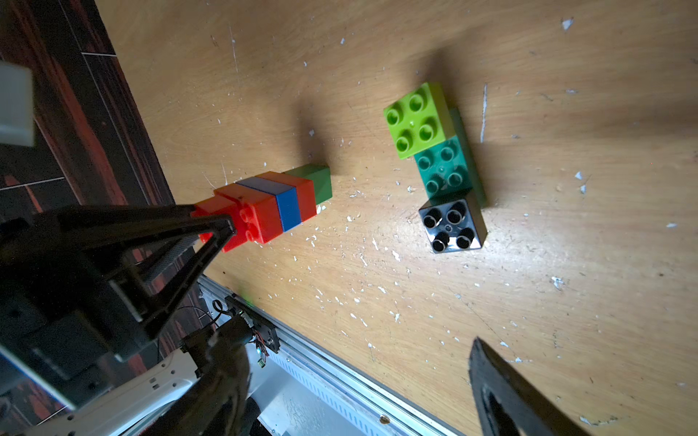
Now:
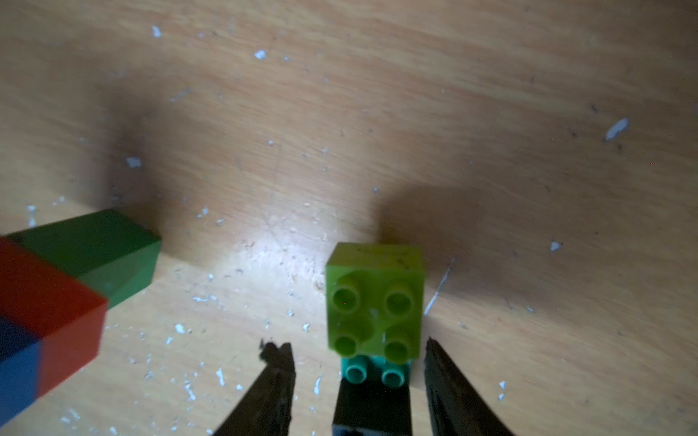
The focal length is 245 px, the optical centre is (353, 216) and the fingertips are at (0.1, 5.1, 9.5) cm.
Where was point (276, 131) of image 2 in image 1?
[359, 75]
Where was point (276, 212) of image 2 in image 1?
[372, 121]
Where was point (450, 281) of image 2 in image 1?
[489, 106]
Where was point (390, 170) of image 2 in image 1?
[421, 54]
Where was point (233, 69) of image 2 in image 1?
[334, 57]
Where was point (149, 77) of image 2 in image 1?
[308, 86]
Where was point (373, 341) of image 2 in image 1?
[416, 140]
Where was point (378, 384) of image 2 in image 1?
[450, 191]
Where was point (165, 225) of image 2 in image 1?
[329, 159]
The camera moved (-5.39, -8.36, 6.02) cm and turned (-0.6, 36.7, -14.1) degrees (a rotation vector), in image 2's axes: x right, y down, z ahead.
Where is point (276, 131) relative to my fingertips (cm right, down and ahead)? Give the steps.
Same point in image 1: (359, 75)
Lens distortion: small, but non-square pixels can throw off triangulation
Estimated depth ≈ 10.7 cm
Right of the camera ≈ -3.4 cm
Down from the camera ≈ -3.5 cm
From the fingertips = (right, down, depth) - fingertips = (-3.4, -3.5, 10.7) - (0.1, 5.1, 9.5) = (-3.5, -8.6, 1.2) cm
If I closed now, would that point be between the fingertips? no
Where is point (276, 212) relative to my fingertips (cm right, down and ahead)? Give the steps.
Same point in image 1: (372, 121)
Lens distortion: small, but non-square pixels can throw off triangulation
Estimated depth ≈ 11.7 cm
Right of the camera = (x - centre x) · depth / focal length = (276 - 353) · 11.7 / 245 = -3.7 cm
Down from the camera = (y - centre y) · depth / focal length = (212 - 216) · 11.7 / 245 = -0.2 cm
From the fingertips = (right, down, depth) - fingertips = (-3.7, -0.2, 11.7) - (0.1, 5.1, 9.5) = (-3.8, -5.3, 2.2) cm
If I closed now, would that point be between the fingertips? no
